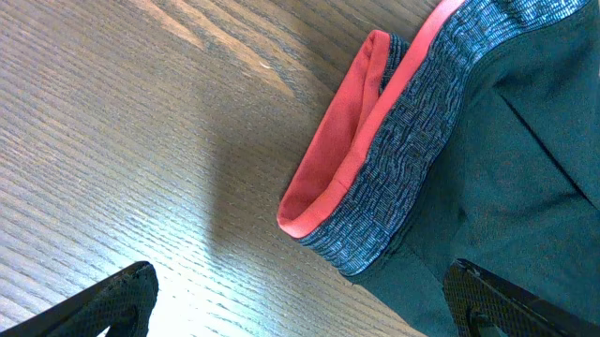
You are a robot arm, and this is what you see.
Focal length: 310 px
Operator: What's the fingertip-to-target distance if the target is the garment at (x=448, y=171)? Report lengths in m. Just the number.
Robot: 0.139
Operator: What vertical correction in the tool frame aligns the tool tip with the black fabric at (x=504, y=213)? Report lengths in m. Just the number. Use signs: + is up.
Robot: -0.041
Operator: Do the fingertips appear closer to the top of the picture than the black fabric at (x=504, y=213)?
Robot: no
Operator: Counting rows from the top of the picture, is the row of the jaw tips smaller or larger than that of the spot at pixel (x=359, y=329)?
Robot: smaller
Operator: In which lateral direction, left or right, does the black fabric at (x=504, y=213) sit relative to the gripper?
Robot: right
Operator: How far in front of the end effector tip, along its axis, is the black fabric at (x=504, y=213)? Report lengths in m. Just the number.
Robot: 0.093
